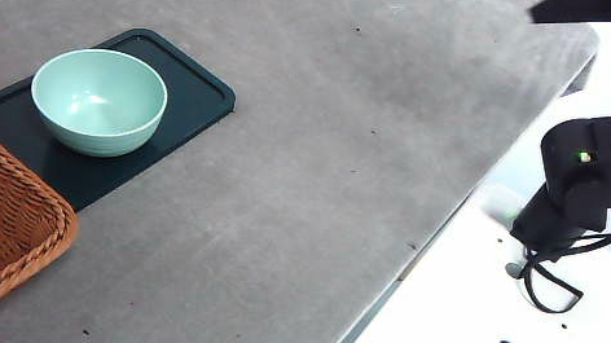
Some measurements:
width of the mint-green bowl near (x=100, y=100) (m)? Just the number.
0.120
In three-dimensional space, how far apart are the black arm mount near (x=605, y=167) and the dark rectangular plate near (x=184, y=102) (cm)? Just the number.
41.7
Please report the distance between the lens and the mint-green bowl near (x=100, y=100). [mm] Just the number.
608
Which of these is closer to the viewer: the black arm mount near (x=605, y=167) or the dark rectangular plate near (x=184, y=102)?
black arm mount
